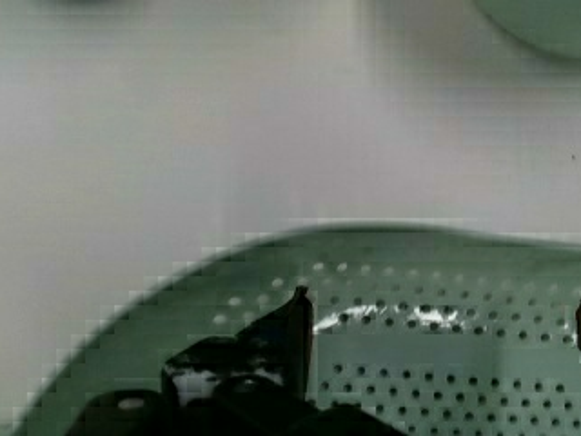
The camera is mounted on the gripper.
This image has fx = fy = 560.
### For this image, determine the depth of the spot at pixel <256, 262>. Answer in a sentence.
It's roughly 206 millimeters from the lens.

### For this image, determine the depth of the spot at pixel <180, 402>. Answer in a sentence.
It's roughly 107 millimeters from the lens.

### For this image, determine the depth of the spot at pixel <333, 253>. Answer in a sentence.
It's roughly 205 millimeters from the lens.

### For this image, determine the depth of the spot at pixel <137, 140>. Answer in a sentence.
It's roughly 208 millimeters from the lens.

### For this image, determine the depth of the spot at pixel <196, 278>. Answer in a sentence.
It's roughly 206 millimeters from the lens.

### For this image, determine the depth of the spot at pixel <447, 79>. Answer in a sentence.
It's roughly 206 millimeters from the lens.

